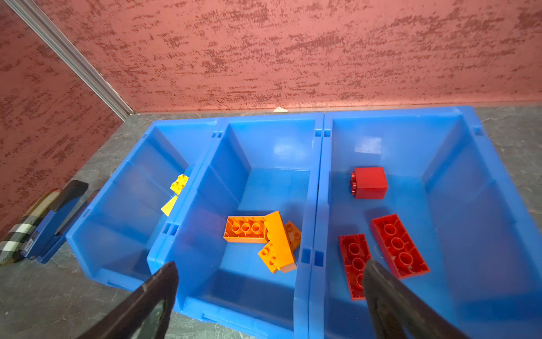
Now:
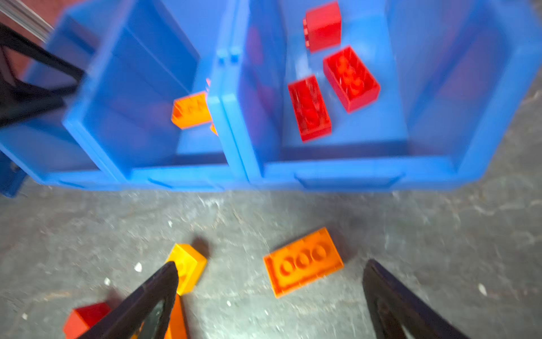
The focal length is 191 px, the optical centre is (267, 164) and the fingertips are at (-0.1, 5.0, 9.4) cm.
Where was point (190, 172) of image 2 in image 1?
[246, 325]
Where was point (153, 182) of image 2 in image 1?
[205, 319]
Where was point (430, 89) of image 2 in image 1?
[483, 299]
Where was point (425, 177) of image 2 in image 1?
out of view
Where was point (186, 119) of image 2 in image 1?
[236, 238]
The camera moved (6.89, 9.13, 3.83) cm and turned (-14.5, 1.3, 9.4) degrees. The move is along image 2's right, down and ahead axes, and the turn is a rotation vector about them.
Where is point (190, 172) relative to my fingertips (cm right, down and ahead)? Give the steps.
In image 1: (246, 325)
Lens distortion: small, but non-square pixels can throw off triangulation
Depth: about 18.2 cm
Right of the camera = (x - centre x) * depth / focal length = (190 - 267) * 18.2 / 191 = -7.3 cm
Down from the camera = (y - centre y) * depth / focal length = (172 - 164) * 18.2 / 191 = 0.8 cm
Offset = (right, down, depth) - fingertips = (-7.3, 0.8, 18.2) - (-0.1, 5.0, 9.4) = (-7.2, -4.2, 8.8) cm
Is that point where the fingertips would close? no
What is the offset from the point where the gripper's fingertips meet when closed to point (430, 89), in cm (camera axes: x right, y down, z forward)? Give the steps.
In image 1: (483, 299)
Lens distortion: small, but non-square pixels can throw off triangulation
Depth: about 14.5 cm
Right of the camera: about 12.5 cm
Down from the camera: about -5.3 cm
Offset = (right, down, depth) - fingertips = (12.5, -5.3, 14.5) - (-0.1, 5.0, 9.4) = (12.6, -10.3, 5.1) cm
Is that point where the fingertips would close? no
